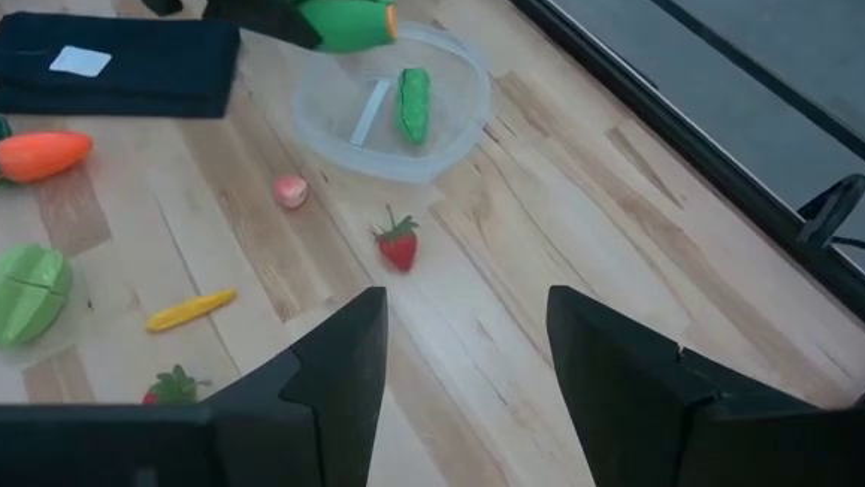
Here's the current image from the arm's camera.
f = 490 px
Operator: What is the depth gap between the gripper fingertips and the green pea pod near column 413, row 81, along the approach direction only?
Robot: That'd be 15.4 inches.
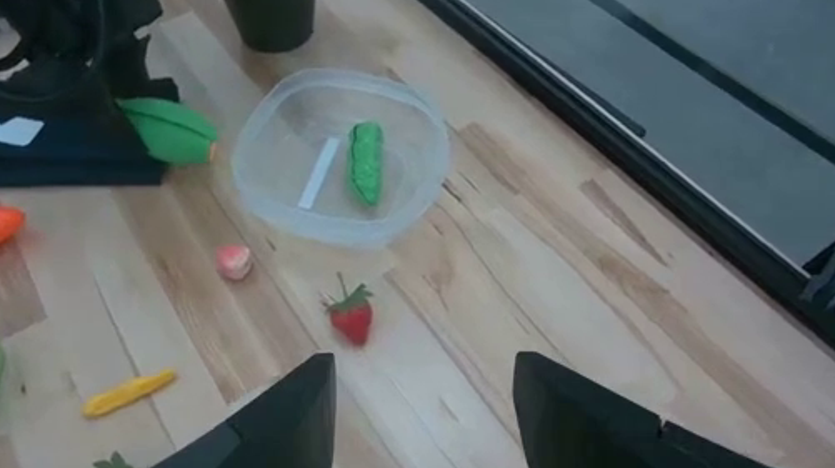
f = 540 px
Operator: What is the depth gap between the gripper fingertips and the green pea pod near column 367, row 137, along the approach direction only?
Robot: That'd be 15.6 inches.
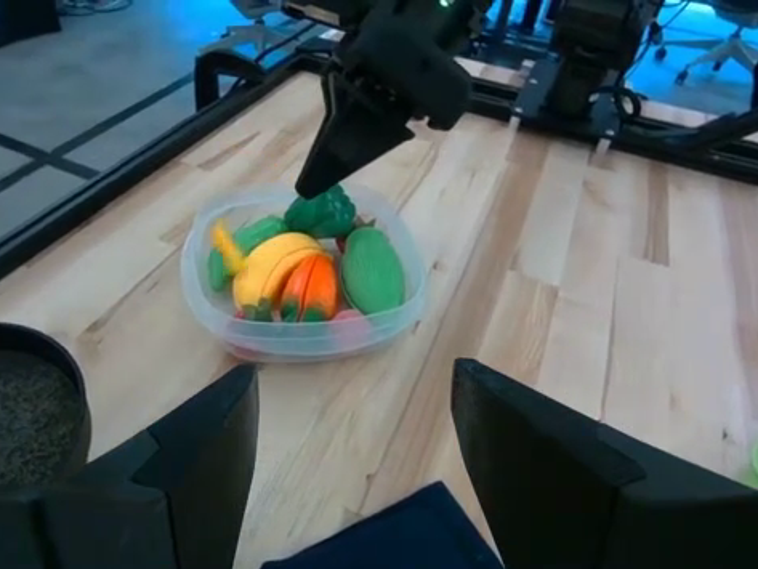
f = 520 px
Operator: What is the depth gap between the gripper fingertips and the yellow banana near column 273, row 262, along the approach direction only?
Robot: That'd be 10.9 inches.
